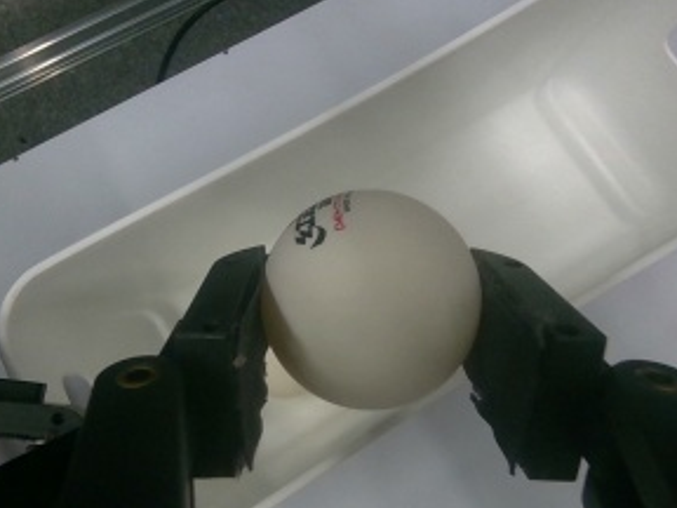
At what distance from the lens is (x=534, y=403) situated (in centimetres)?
7.4

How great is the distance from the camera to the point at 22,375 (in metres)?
0.147

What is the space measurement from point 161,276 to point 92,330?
0.034 metres

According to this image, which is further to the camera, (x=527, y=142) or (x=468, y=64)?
(x=527, y=142)

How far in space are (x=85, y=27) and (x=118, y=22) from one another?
66 millimetres

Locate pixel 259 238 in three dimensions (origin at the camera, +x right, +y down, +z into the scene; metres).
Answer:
(-0.037, -0.007, 0.240)

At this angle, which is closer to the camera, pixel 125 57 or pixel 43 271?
pixel 43 271

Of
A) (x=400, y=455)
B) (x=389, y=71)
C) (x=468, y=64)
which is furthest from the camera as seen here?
(x=389, y=71)

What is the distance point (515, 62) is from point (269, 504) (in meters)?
0.201

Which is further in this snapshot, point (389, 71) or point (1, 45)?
point (1, 45)

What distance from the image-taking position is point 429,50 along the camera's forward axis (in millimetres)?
281

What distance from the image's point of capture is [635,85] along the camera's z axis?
0.239m

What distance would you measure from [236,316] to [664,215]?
0.803 feet

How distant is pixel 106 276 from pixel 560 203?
0.695 feet

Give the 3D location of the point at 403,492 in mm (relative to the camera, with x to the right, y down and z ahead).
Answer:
(29, 108, 229)

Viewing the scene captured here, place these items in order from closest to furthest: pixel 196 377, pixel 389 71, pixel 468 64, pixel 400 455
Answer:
1. pixel 196 377
2. pixel 468 64
3. pixel 400 455
4. pixel 389 71

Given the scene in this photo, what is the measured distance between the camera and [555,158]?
0.264 metres

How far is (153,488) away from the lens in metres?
0.051

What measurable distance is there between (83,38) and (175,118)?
0.963 m

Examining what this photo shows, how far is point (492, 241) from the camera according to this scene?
0.255 metres

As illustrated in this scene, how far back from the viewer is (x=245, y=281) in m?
0.089

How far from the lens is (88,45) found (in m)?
1.053

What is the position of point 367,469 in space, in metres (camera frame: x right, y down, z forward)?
(0.013, 0.098, 0.231)
